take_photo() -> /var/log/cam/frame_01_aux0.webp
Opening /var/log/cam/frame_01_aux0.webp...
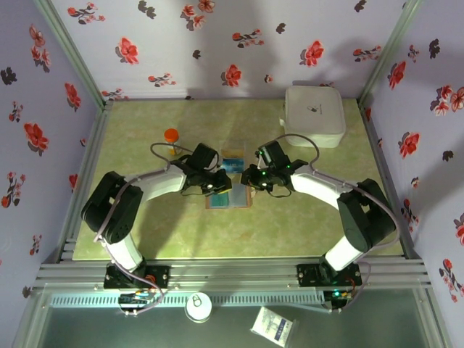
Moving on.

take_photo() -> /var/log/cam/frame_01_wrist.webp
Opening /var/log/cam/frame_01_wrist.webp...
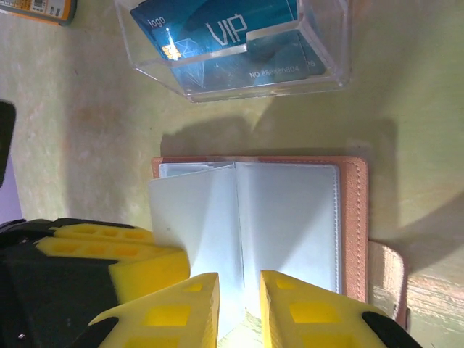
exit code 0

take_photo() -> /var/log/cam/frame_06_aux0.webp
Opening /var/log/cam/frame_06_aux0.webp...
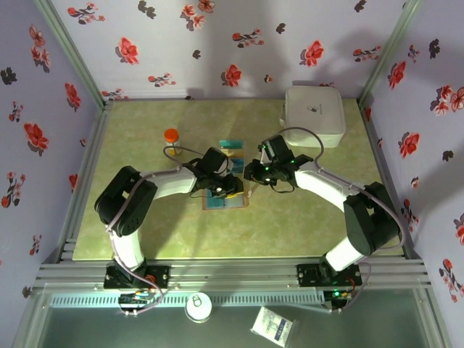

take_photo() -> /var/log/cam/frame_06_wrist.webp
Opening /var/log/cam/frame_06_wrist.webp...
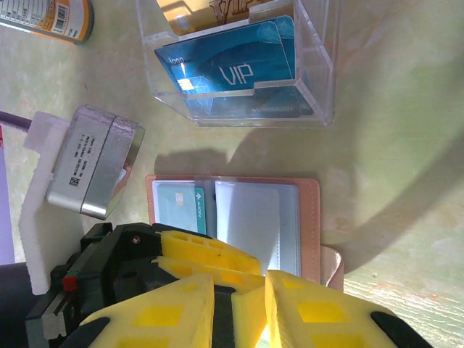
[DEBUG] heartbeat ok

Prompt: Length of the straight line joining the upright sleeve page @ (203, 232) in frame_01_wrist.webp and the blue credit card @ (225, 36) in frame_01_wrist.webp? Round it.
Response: Somewhere around 10 centimeters.

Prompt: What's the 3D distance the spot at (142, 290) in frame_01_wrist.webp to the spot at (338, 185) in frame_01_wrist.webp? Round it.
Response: Close to 10 centimeters.

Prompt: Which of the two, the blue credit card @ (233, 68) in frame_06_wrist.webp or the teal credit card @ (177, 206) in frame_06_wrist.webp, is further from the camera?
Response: the teal credit card

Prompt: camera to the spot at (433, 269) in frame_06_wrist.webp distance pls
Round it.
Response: Around 14 centimeters.

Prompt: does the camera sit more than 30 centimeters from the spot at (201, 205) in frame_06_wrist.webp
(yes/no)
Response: No

